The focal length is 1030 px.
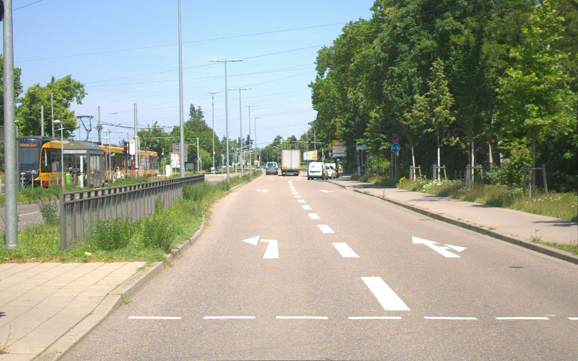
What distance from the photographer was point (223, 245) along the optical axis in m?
18.8

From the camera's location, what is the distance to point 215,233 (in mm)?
22036

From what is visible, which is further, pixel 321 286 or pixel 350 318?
pixel 321 286

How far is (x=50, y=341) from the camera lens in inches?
331

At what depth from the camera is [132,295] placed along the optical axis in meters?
11.1

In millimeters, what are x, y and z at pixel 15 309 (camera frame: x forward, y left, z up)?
(10045, 2641, -1284)

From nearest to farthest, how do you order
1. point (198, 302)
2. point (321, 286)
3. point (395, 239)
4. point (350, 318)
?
point (350, 318) < point (198, 302) < point (321, 286) < point (395, 239)

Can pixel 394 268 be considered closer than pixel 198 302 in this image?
No

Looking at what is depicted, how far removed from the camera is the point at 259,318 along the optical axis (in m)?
10.0

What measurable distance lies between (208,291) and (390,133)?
194 ft

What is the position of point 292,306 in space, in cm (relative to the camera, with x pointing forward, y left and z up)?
(1087, -6, -136)

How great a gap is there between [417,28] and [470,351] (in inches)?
2088

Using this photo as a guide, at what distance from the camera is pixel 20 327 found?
906 centimetres

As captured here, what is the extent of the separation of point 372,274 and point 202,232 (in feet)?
23.9

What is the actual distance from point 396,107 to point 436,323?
61.5 m

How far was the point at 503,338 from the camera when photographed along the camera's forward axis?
354 inches

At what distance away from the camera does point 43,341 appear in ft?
27.8

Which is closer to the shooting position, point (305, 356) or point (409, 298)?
point (305, 356)

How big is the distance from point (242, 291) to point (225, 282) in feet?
3.19

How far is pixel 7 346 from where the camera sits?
8072mm

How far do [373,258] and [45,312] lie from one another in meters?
7.36

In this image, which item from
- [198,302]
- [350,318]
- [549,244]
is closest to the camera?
[350,318]

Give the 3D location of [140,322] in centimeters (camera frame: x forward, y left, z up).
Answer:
(984, 140, -138)
